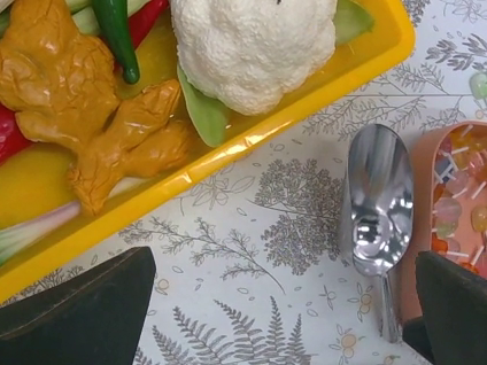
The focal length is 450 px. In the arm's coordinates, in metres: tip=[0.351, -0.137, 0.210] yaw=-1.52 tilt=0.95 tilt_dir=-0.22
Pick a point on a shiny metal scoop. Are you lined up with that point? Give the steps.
Shiny metal scoop: pixel (377, 219)
Spot straight below the gripper: (195, 237)
Error right in the image ≈ 0.116 m
Error up in the image ≈ 0.013 m
Image right, in the arm's axes = (cos(yaw), sin(yaw)) = (cos(-1.52), sin(-1.52)) = (0.051, -0.999)
Image up, in the arm's axes = (-sin(yaw), cos(yaw)) = (0.999, 0.051)
Move = error right × image right + error up × image up = 0.116 × (0.051, -0.999) + 0.013 × (0.999, 0.051) = (0.019, -0.115) m
Goal = tip + move = (0.351, -0.137) + (0.019, -0.115) = (0.370, -0.252) m
Length of the move = √(0.019² + (-0.115)²) = 0.117 m
Lined up (within 0.02 m)? 0.117 ≥ 0.02, so no
